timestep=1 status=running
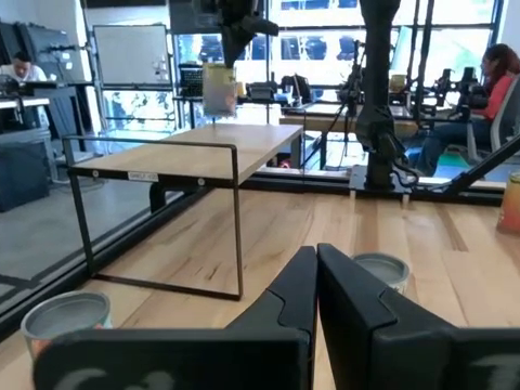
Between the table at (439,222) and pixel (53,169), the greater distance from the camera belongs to pixel (53,169).
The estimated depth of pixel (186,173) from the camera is 1.3 feet.
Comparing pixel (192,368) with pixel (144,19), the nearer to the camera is pixel (192,368).
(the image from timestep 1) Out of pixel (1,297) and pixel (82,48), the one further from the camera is pixel (82,48).
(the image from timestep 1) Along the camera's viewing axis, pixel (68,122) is 12.5 feet out.
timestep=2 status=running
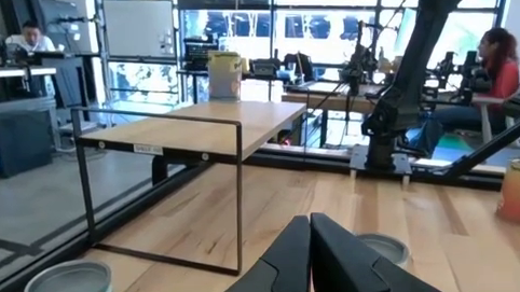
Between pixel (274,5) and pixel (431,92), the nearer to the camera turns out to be pixel (431,92).
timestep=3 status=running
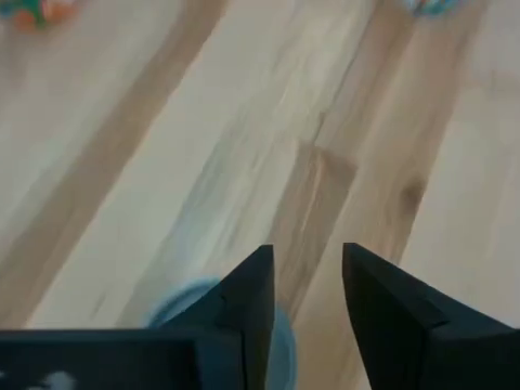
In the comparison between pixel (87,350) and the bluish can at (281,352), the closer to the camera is pixel (87,350).
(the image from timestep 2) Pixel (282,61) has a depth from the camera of 11.8 feet.
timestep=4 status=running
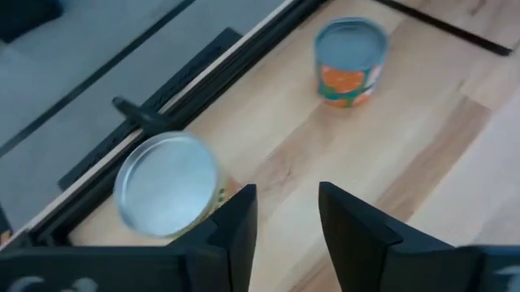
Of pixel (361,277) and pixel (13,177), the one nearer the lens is pixel (361,277).
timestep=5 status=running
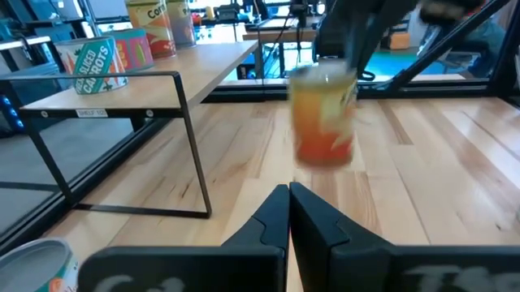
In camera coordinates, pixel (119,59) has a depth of 1.1 feet.
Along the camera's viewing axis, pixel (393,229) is 1.0 feet out.
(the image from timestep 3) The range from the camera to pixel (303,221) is 0.7 feet.
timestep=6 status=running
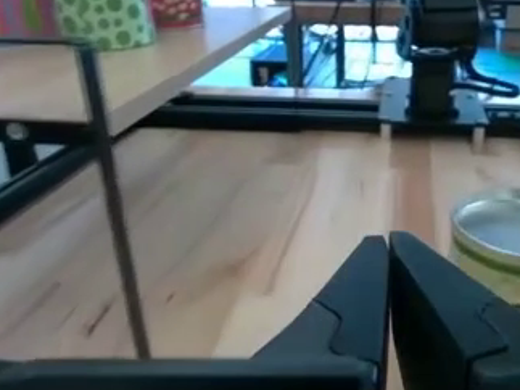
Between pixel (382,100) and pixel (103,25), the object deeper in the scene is pixel (382,100).
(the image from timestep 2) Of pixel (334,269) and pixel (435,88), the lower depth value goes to pixel (334,269).
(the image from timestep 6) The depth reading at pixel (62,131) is 0.8 feet.
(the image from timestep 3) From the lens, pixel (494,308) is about 0.7 feet away.
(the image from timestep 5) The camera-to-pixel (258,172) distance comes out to 1.4 feet.
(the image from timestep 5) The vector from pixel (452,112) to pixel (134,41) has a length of 2.0 feet.
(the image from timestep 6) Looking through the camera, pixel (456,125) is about 1.9 feet away.
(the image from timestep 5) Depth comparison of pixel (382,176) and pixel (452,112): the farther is pixel (452,112).
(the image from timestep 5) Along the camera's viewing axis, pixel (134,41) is 1.3 feet out.
